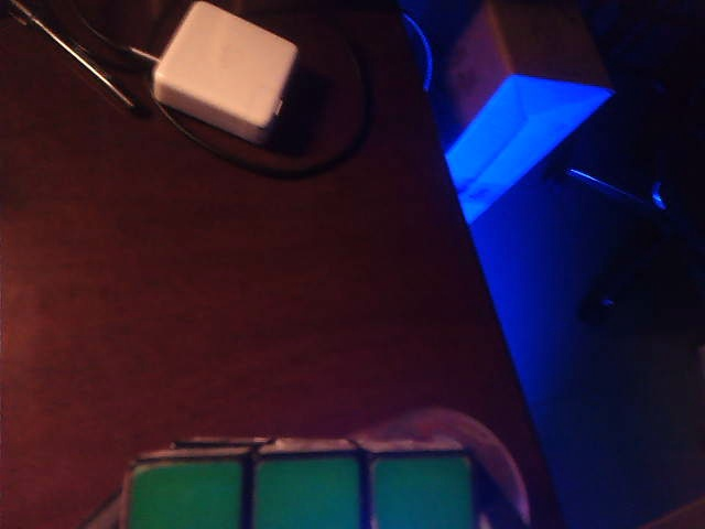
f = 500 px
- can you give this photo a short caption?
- dim wooden desk beside a blue-lit floor
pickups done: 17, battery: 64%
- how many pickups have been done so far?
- 17 pickups
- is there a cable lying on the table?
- yes, there is
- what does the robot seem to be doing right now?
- handling a puzzle cube over a table
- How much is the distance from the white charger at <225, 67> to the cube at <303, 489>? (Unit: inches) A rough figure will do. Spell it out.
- twelve inches
